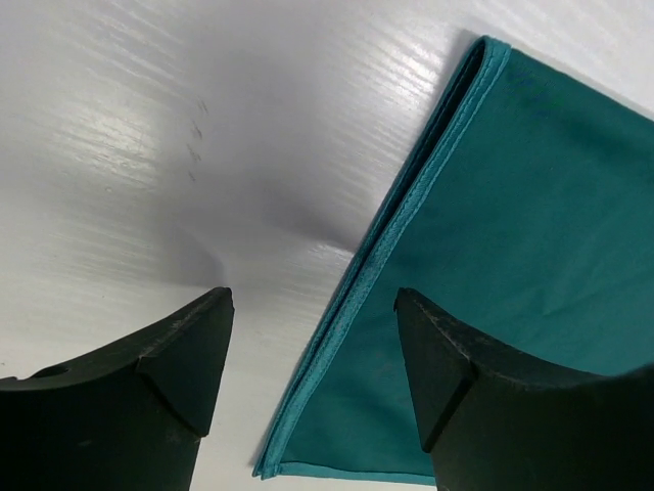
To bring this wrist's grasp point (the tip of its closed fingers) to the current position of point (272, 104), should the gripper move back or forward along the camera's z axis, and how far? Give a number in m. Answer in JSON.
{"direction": "back", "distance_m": 0.025}

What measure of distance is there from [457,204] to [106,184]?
0.408 feet

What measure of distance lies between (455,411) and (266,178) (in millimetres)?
93

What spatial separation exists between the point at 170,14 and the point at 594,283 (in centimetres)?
20.6

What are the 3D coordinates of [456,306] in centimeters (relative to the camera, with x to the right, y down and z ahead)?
(5.8, 2.5, 18.3)

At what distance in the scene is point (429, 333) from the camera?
10.4cm

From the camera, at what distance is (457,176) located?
14.8 cm

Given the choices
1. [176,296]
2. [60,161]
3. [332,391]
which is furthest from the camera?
[332,391]

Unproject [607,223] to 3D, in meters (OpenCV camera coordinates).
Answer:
(0.121, -0.012, 0.173)

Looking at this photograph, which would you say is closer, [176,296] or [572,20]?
[572,20]

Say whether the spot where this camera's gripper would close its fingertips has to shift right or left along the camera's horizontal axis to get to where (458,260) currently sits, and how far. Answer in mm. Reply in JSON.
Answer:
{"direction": "right", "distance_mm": 60}

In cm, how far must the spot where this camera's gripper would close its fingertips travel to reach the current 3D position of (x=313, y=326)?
3.0

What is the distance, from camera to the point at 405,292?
138mm

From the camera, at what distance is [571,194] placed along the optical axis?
0.531 ft

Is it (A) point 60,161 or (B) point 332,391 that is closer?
(A) point 60,161

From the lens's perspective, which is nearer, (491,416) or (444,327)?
(491,416)

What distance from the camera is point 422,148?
141mm

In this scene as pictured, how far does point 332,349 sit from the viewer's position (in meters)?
0.183

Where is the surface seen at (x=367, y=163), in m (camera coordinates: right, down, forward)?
(0.013, -0.031, 0.140)

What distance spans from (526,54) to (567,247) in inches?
3.46

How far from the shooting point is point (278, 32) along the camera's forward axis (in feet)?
0.376

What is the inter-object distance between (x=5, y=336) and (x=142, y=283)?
0.186 ft

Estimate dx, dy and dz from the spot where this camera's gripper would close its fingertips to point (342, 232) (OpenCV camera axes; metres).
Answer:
(0.011, -0.023, 0.004)

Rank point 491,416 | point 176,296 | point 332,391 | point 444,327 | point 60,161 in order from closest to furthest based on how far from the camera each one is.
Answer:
point 491,416
point 444,327
point 60,161
point 176,296
point 332,391

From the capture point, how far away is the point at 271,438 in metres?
0.208

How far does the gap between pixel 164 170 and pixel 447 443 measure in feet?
0.373

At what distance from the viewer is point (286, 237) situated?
150 millimetres
